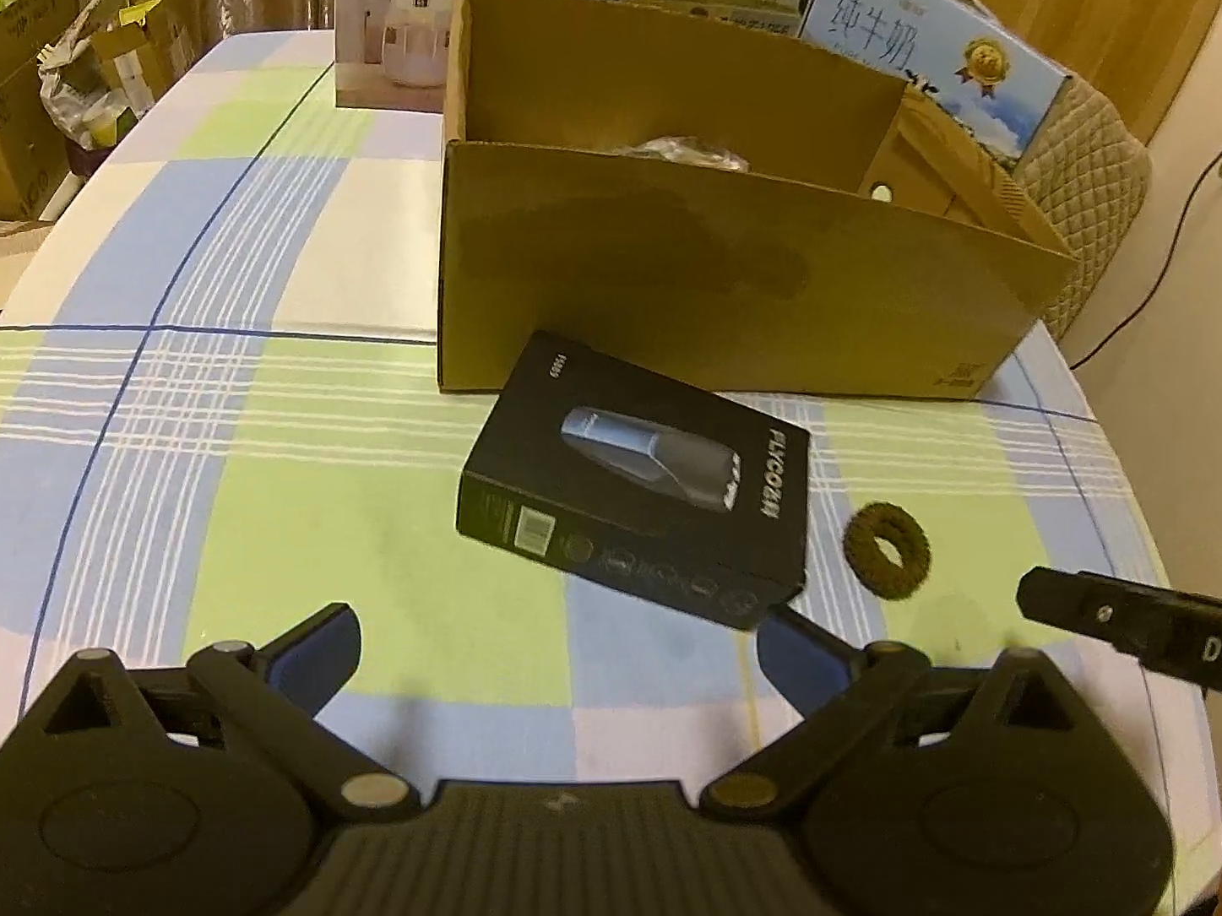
Between the cardboard box at (772, 279) and the black shaver box at (636, 481), the tinier object in reality is the black shaver box.
In image terms, the vertical direction the cardboard box at (772, 279) must move to reach the black shaver box at (636, 481) is down.
